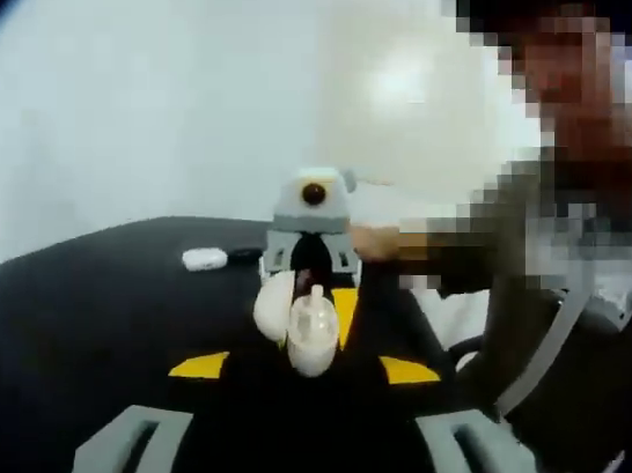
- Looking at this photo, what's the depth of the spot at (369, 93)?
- Its depth is about 63.8 centimeters.
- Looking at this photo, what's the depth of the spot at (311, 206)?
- Its depth is about 22.9 centimeters.
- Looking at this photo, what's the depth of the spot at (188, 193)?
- Its depth is about 72.7 centimeters.
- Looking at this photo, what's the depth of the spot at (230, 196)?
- Its depth is about 72.5 centimeters.
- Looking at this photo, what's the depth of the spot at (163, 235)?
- Its depth is about 45.3 centimeters.
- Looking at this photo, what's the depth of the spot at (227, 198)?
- Its depth is about 72.7 centimeters.
